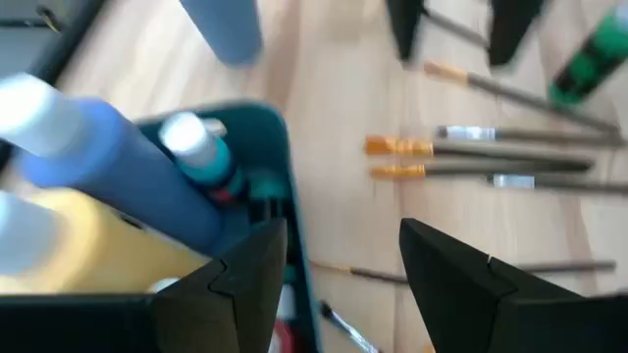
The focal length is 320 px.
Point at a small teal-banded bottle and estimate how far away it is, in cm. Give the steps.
Pixel: (197, 146)
Endpoints: (188, 177), (224, 141)
Span in the image = sqrt((224 - 188)**2 + (177 - 141)**2) = 51 px
Real span ~ 3.3 cm
Distance = focal length * real span / span in the image = 320 * 3.3 / 51 = 20.7 cm
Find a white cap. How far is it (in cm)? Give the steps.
Pixel: (42, 119)
Endpoints: (21, 147), (51, 87)
Span in the image = sqrt((51 - 21)**2 + (147 - 87)**2) = 67 px
Real span ~ 2.8 cm
Distance = focal length * real span / span in the image = 320 * 2.8 / 67 = 13.4 cm
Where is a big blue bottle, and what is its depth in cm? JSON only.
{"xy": [88, 153], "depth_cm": 14.4}
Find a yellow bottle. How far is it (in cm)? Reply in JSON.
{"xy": [73, 250], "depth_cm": 12.1}
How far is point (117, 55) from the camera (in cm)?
37.7
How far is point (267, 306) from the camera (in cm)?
8.2
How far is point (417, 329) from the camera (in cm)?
22.1
